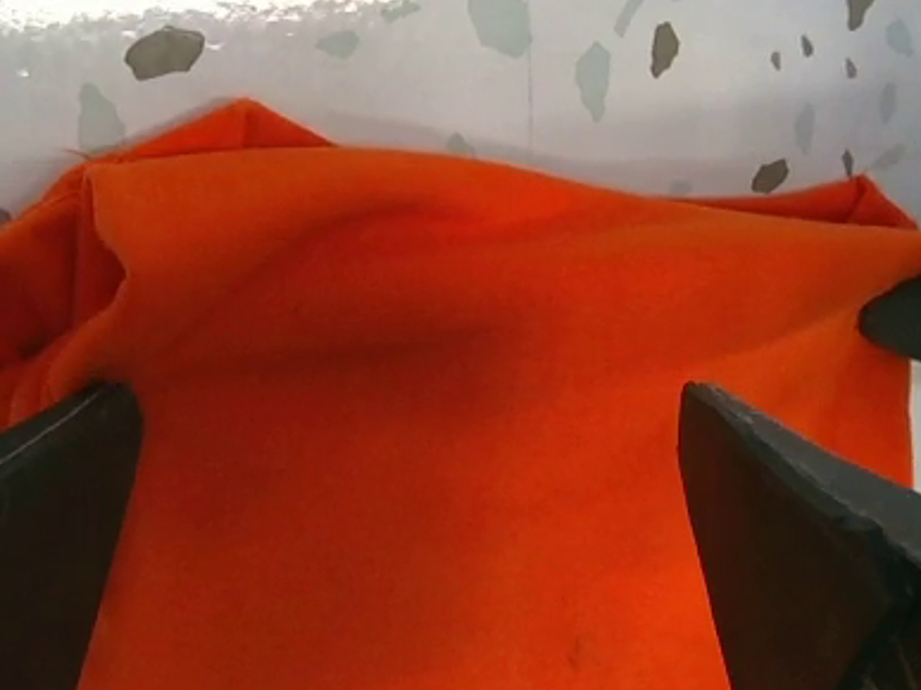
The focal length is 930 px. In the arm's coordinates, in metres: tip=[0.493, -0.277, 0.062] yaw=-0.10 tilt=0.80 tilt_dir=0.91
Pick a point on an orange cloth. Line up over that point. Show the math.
Orange cloth: at (420, 386)
Spot straight below the gripper: (348, 362)
Offset right in the image: about 0.016 m
Offset up in the image: about -0.006 m
Image right, in the arm's axes = (cos(yaw), sin(yaw)) = (cos(-0.10), sin(-0.10)) = (0.995, -0.100)
Image up, in the arm's axes = (-sin(yaw), cos(yaw)) = (0.100, 0.995)
Move = offset right * image right + offset up * image up = 0.016 * (0.995, -0.100) + (-0.006) * (0.100, 0.995) = (0.015, -0.008) m
New position = tip + move = (0.493, -0.277) + (0.015, -0.008) = (0.508, -0.285) m
Distance to move = sqrt(0.015^2 + (-0.008)^2) = 0.017 m
Lined up before the move (within 0.02 m)? 0.017 < 0.02, so yes
